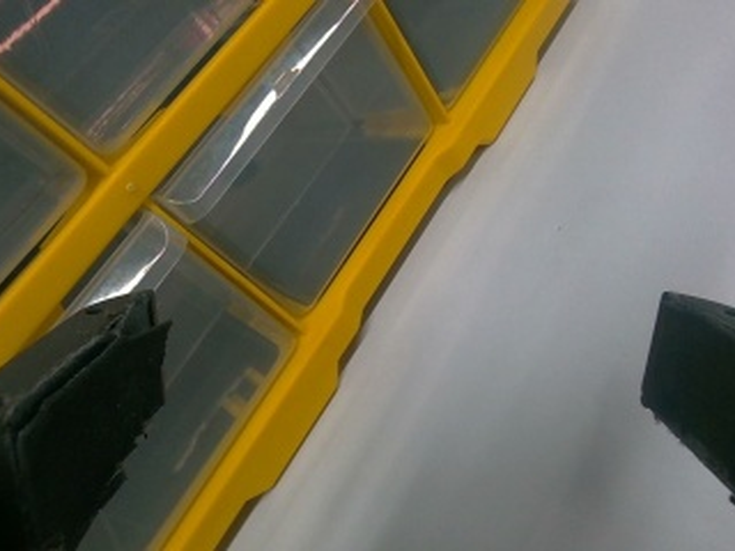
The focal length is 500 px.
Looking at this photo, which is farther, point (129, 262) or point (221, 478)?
point (221, 478)

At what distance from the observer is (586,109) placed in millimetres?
230

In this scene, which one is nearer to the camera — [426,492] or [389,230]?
[426,492]

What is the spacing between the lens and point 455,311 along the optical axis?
20.5 cm

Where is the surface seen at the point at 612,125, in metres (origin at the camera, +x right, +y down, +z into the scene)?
(0.106, -0.065, 0.217)

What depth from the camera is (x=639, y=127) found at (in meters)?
0.21

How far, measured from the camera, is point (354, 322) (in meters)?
0.21

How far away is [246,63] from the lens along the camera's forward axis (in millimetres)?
166

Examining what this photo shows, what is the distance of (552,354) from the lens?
0.17 metres

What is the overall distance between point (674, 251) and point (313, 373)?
0.456 ft

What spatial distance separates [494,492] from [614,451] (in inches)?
1.48

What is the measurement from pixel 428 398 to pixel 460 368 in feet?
0.05

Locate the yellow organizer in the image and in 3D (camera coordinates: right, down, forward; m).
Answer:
[331, 334], at (-0.015, 0.024, 0.207)

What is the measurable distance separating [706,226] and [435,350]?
103 mm

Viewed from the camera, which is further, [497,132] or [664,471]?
[497,132]

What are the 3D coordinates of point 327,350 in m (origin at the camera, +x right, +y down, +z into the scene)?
(-0.017, 0.031, 0.207)

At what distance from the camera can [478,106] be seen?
239 millimetres

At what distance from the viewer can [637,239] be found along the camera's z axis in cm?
17.9
